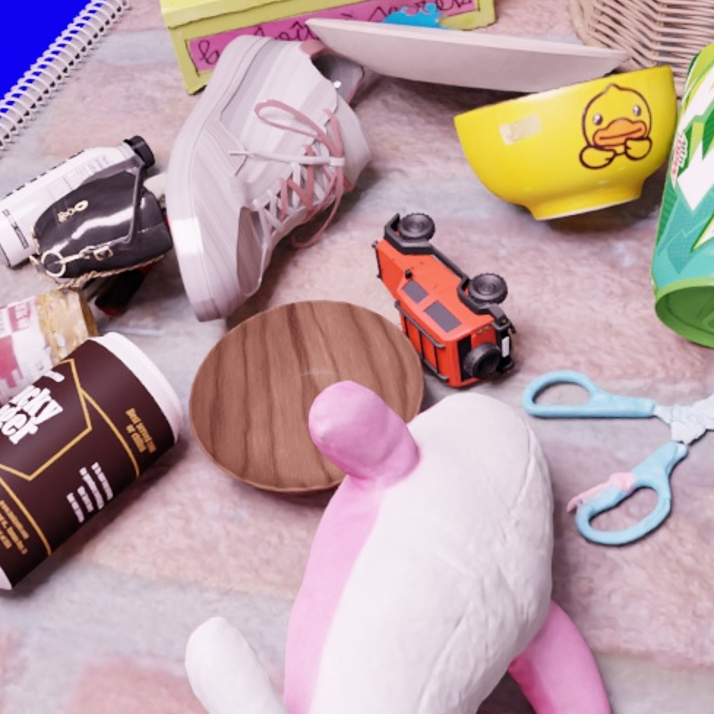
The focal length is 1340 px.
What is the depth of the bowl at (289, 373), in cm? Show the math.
Opposite edges: (189, 397), (424, 397)
Actual size ≈ 11.9 cm
Size in pixels = 424 - 189 = 235 px
Distance from the camera = focal length × actual size / size in pixels = 1340 × 11.9 / 235 = 67.9 cm
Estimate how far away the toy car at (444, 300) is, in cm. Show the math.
Opposite edges: (411, 213), (487, 379)
Actual size ≈ 9.6 cm
Size in pixels = √((487 - 411)² + (379 - 213)²) = 183 px
Distance from the camera = focal length × actual size / size in pixels = 1340 × 9.6 / 183 = 70.3 cm
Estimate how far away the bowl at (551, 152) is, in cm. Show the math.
Opposite edges: (464, 154), (677, 103)
Actual size ≈ 11.9 cm
Size in pixels = √((677 - 464)² + (154 - 103)²) = 219 px
Distance from the camera = focal length × actual size / size in pixels = 1340 × 11.9 / 219 = 72.8 cm
